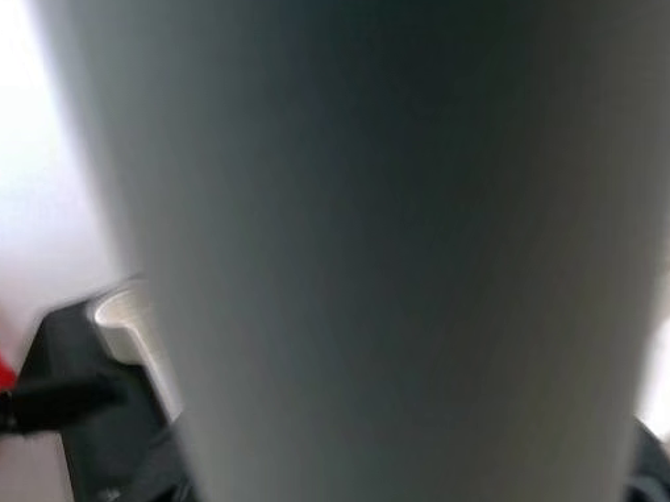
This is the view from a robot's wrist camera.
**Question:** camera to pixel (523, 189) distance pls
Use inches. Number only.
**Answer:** 1.8

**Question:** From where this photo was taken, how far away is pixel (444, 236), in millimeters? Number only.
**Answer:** 48

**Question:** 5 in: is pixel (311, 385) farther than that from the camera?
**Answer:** No

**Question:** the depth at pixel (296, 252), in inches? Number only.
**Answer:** 2.0

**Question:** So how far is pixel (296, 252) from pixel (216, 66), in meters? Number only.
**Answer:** 0.018

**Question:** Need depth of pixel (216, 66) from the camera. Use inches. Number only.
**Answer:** 1.8

